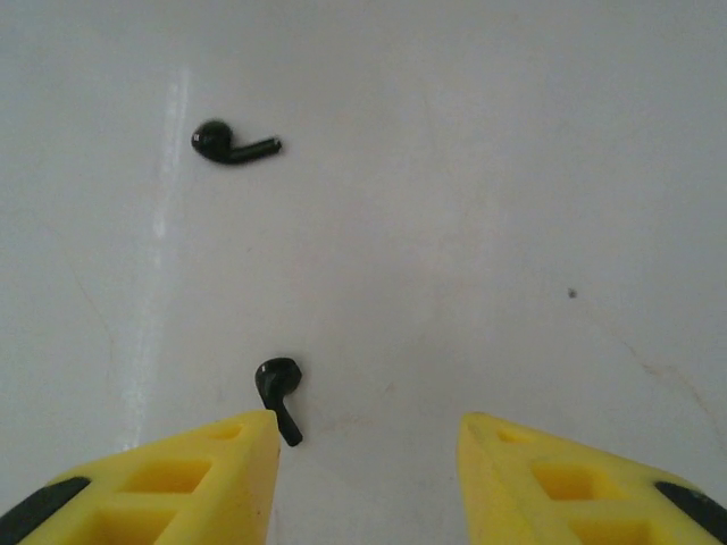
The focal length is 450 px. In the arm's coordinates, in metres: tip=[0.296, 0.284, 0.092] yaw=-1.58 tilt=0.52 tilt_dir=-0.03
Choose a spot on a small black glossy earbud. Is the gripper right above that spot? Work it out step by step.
Small black glossy earbud: pixel (212, 135)
Going straight down, the gripper lands at: (363, 372)
Offset right in the picture ≈ -0.057 m
Offset up in the picture ≈ 0.087 m
Picture right, in the arm's axes = (cos(yaw), sin(yaw)) = (cos(-1.58), sin(-1.58)) = (-0.009, -1.000)
Picture up, in the arm's axes = (-sin(yaw), cos(yaw)) = (1.000, -0.009)
Move = offset right × picture right + offset up × picture up = -0.057 × (-0.009, -1.000) + 0.087 × (1.000, -0.009) = (0.088, 0.056) m
Target = tip + move = (0.296, 0.284) + (0.088, 0.056) = (0.384, 0.340) m
Distance to move = √(0.088² + 0.056²) = 0.104 m
Lined up (within 0.02 m)? 0.104 ≥ 0.02, so no
